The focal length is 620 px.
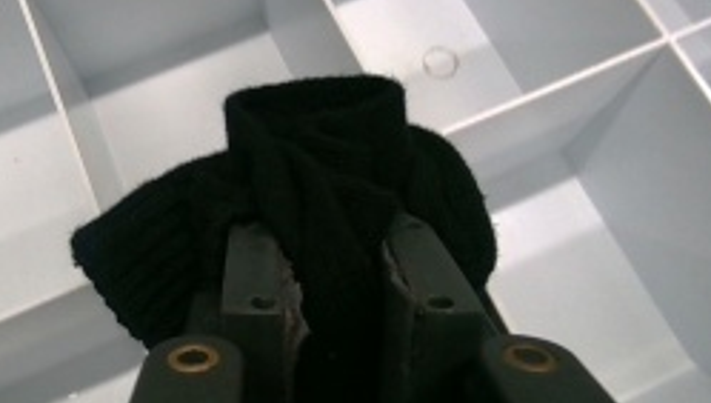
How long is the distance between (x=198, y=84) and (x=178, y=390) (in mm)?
141

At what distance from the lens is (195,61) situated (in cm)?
18.9

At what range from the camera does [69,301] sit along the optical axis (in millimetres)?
103

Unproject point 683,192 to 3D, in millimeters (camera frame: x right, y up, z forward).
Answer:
(74, 2, 154)

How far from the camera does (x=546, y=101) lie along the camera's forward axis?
0.140 m

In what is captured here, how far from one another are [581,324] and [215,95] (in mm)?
121

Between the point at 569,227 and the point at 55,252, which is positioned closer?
the point at 55,252

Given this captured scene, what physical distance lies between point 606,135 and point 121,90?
0.447 feet

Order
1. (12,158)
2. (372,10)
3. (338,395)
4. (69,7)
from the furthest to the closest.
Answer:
1. (372,10)
2. (12,158)
3. (69,7)
4. (338,395)

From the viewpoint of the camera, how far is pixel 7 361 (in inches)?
5.03

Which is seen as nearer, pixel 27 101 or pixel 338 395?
pixel 338 395

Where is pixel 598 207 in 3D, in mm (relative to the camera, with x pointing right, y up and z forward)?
(66, -2, 184)

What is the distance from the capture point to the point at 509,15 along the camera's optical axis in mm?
187

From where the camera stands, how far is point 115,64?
0.179 meters

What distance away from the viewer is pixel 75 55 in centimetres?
16.6

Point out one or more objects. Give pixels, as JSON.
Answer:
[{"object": "black knitted sock", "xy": [315, 190]}]

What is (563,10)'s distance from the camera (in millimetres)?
167

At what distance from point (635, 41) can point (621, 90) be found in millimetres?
12
